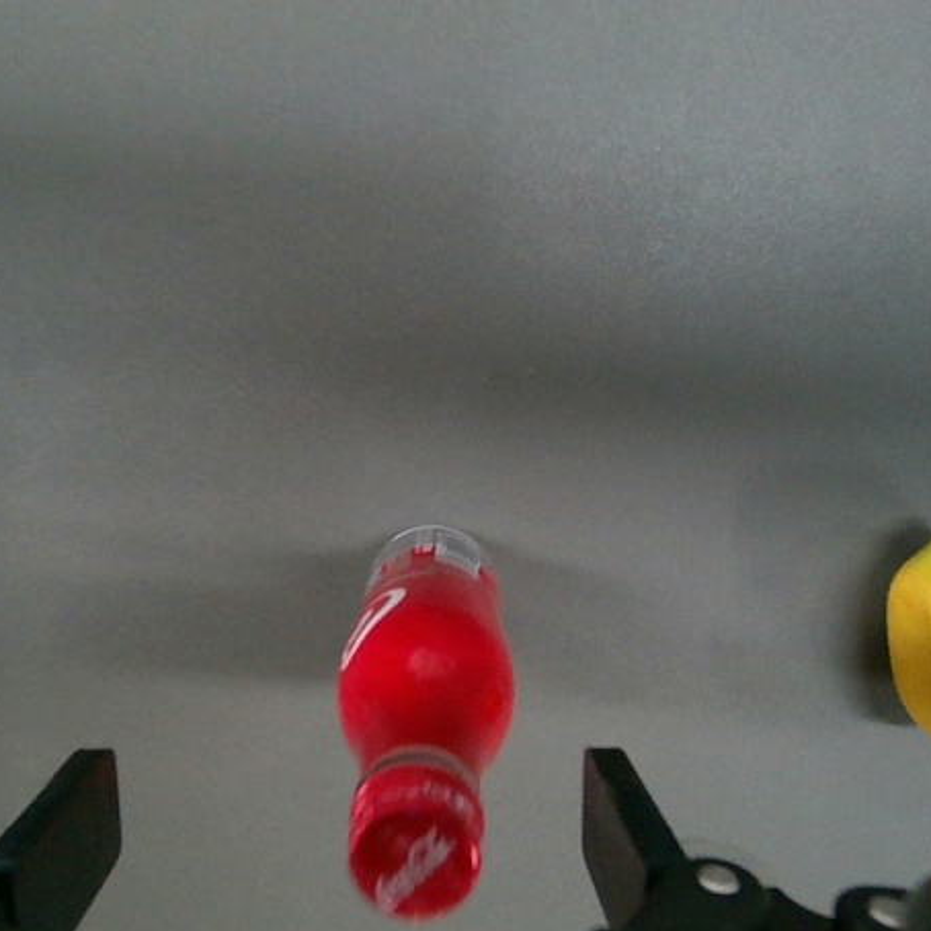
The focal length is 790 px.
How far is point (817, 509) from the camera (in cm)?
31.9
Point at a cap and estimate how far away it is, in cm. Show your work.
Position in the image: (415, 819)
Endpoints: (410, 917), (421, 763)
Size in the image = √((421 - 410)² + (917 - 763)²) = 154 px
Actual size ≈ 2.9 cm
Distance = focal length · actual size / size in the image = 790 · 2.9 / 154 = 14.9 cm
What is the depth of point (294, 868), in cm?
35.7
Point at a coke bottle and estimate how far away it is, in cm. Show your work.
Position in the image: (425, 665)
Endpoints: (343, 722), (509, 722)
Size in the image = 509 - 343 = 166 px
Actual size ≈ 4.5 cm
Distance = focal length · actual size / size in the image = 790 · 4.5 / 166 = 21.4 cm
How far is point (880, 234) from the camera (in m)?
0.300
